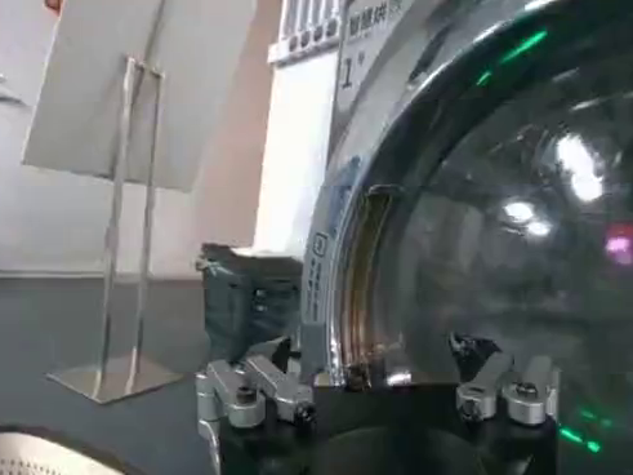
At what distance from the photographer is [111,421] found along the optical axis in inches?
49.36

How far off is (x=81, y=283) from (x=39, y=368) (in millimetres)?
1700

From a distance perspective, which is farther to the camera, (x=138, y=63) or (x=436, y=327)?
(x=138, y=63)

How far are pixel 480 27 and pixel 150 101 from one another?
137.7cm

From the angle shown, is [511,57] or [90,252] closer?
[511,57]

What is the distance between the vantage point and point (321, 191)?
0.449m

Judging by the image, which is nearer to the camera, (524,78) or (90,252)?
(524,78)

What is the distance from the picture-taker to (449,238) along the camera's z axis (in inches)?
15.45

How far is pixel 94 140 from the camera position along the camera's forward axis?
1.396 metres

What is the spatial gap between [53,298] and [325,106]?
6.417 ft

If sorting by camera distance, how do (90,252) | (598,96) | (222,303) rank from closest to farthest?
(598,96) → (222,303) → (90,252)

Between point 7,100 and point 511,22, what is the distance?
11.547 ft

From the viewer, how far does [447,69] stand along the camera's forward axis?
13.18 inches

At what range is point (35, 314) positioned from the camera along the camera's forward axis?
7.417 feet

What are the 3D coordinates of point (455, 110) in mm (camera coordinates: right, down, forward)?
(118, -107, 354)

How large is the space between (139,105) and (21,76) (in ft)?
7.040

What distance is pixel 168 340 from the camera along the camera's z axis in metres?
1.992

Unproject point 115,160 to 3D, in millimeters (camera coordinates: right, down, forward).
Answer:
(-654, -250, 1460)

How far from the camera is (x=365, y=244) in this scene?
0.417 m

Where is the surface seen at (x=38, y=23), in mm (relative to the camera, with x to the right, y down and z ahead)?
(-1838, -1412, 3014)

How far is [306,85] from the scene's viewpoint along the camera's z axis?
1996mm

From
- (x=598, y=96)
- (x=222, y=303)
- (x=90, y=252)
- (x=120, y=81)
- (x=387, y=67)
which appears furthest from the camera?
(x=90, y=252)

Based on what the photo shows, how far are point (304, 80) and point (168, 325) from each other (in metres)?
1.373
